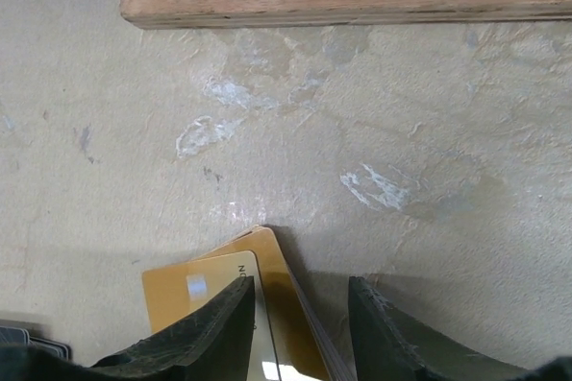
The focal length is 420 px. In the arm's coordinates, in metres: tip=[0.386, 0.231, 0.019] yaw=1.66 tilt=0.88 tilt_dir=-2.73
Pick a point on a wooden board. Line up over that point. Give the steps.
Wooden board: at (161, 4)
Going straight down, the gripper lands at: (306, 288)
Offset right in the picture ≈ -0.056 m
Offset up in the picture ≈ 0.109 m
Picture right, in the arm's axes = (cos(yaw), sin(yaw)) = (cos(1.66), sin(1.66)) = (-0.089, 0.996)
Picture up, in the arm's axes = (-sin(yaw), cos(yaw)) = (-0.996, -0.089)
Move = offset right × picture right + offset up × picture up = -0.056 × (-0.089, 0.996) + 0.109 × (-0.996, -0.089) = (-0.104, -0.065) m
Target = tip + move = (0.386, 0.231) + (-0.104, -0.065) = (0.282, 0.166) m
Length of the move = √((-0.104)² + (-0.065)²) = 0.123 m
Lined up already (within 0.02 m)? 0.123 ≥ 0.02, so no
